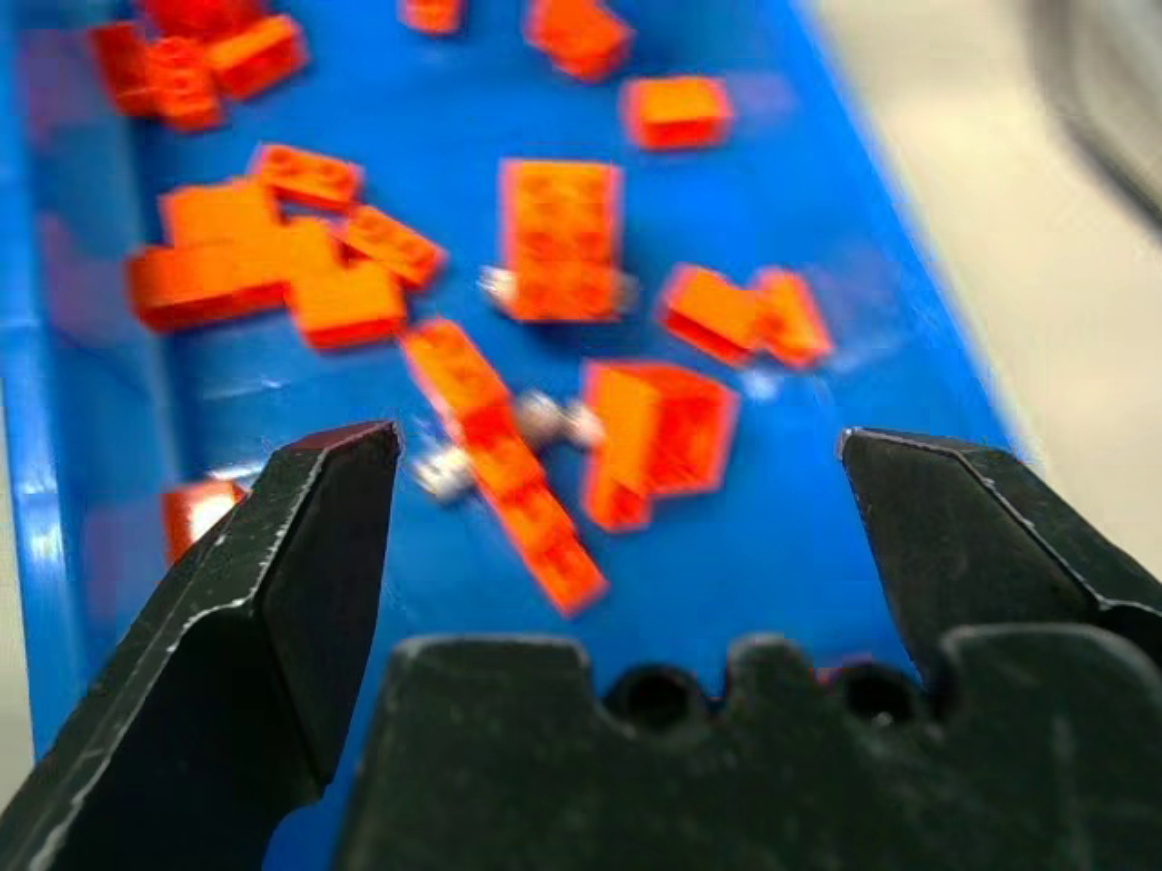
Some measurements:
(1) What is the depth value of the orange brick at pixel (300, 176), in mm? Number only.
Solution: 221
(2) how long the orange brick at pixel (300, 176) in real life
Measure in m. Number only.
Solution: 0.034
